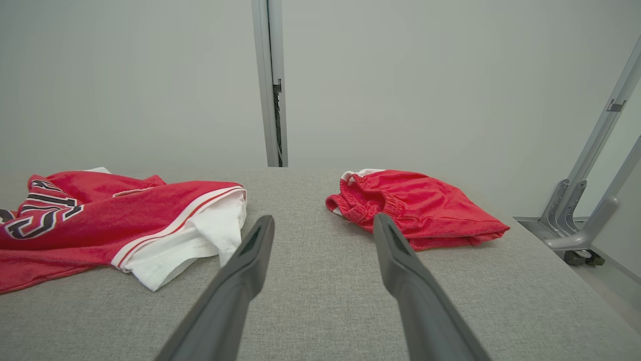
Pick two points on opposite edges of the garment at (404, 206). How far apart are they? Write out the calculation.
Real span ≈ 18.8 cm
Endpoints: (340, 180), (489, 240)
Span in the image = sqrt((489 - 340)^2 + (240 - 180)^2) = 161 px
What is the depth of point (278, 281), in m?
0.230
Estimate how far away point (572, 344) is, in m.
0.195
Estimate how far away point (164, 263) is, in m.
0.220
